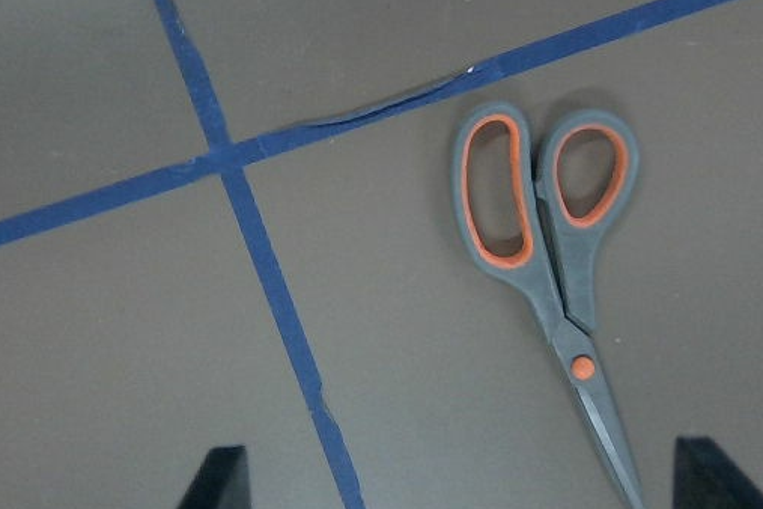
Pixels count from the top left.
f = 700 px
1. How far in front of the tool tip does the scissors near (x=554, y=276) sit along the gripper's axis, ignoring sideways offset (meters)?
0.137 m
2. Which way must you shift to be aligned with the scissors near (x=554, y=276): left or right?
right
